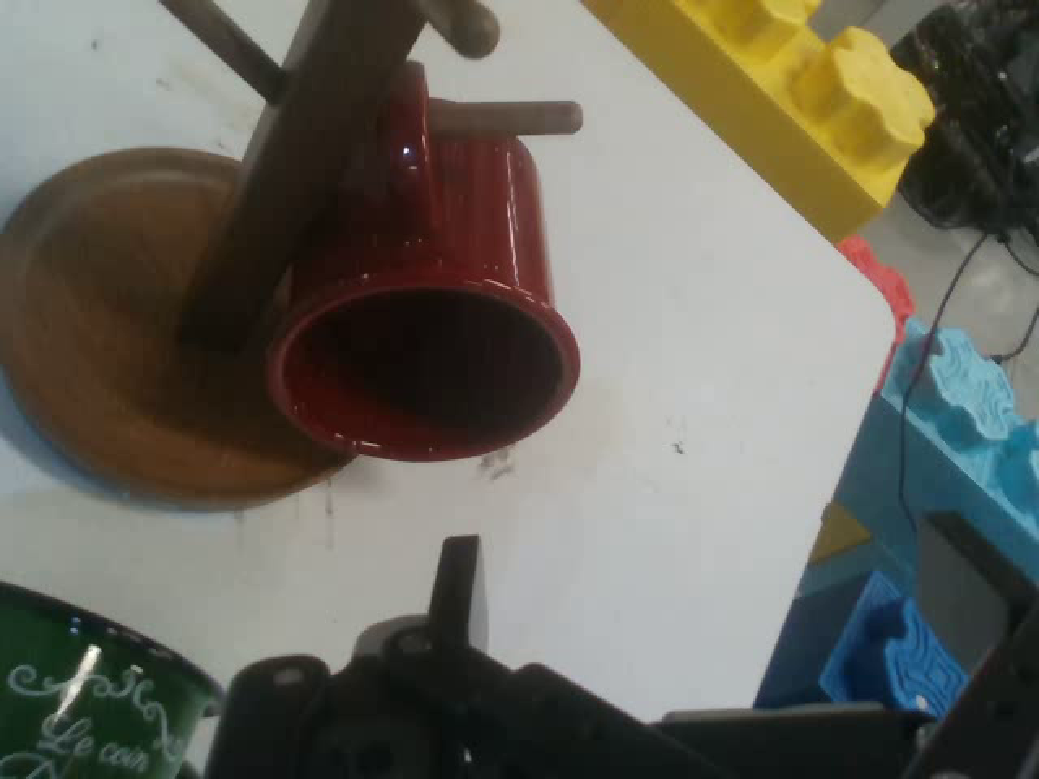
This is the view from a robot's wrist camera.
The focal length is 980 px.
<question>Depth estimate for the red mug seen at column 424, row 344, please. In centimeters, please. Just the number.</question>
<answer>38.7</answer>
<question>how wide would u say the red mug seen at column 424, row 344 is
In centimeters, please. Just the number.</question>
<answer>9.2</answer>
